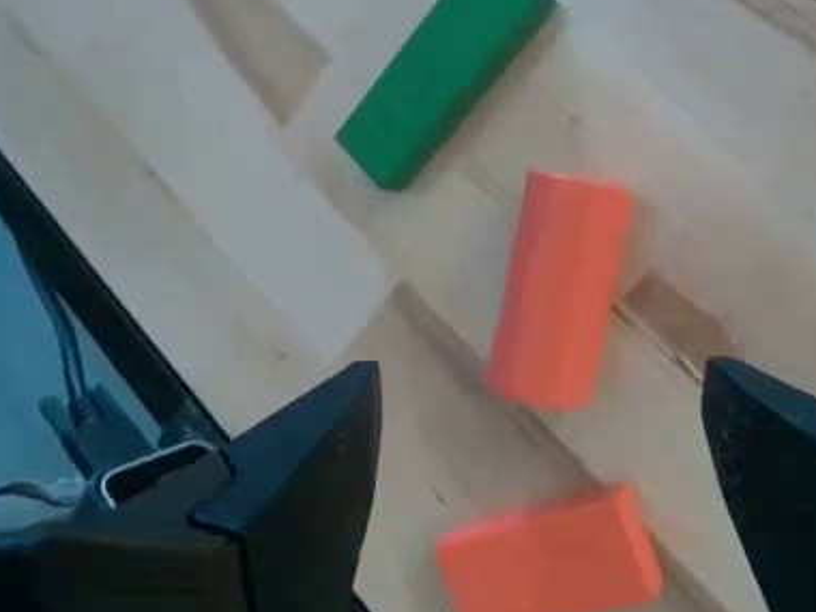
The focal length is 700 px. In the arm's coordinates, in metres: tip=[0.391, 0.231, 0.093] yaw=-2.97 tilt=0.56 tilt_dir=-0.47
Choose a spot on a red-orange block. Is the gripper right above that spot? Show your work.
Red-orange block: at (548, 565)
Spot straight below the gripper: (676, 322)
Error right in the picture: about -0.031 m
Error up in the picture: about -0.070 m
Picture right, in the arm's axes = (cos(yaw), sin(yaw)) = (cos(-2.97), sin(-2.97)) = (-0.985, -0.171)
Picture up, in the arm's axes = (-sin(yaw), cos(yaw)) = (0.171, -0.985)
Move = error right * picture right + error up * picture up = -0.031 * (-0.985, -0.171) + (-0.070) * (0.171, -0.985) = (0.019, 0.074) m
New position = tip + move = (0.391, 0.231) + (0.019, 0.074) = (0.410, 0.305) m
Length of the move = sqrt(0.019^2 + 0.074^2) = 0.076 m
Lined up (within 0.02 m)? 0.076 >= 0.02, so no
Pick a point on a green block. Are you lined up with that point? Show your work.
Green block: at (492, 9)
Spot straight below the gripper: (676, 322)
Error right in the picture: about -0.050 m
Error up in the picture: about 0.089 m
Picture right, in the arm's axes = (cos(yaw), sin(yaw)) = (cos(-2.97), sin(-2.97)) = (-0.985, -0.171)
Picture up, in the arm's axes = (-sin(yaw), cos(yaw)) = (0.171, -0.985)
Move = error right * picture right + error up * picture up = -0.050 * (-0.985, -0.171) + 0.089 * (0.171, -0.985) = (0.064, -0.079) m
New position = tip + move = (0.391, 0.231) + (0.064, -0.079) = (0.455, 0.152) m
Length of the move = sqrt(0.064^2 + (-0.079)^2) = 0.102 m
Lined up (within 0.02 m)? 0.102 >= 0.02, so no
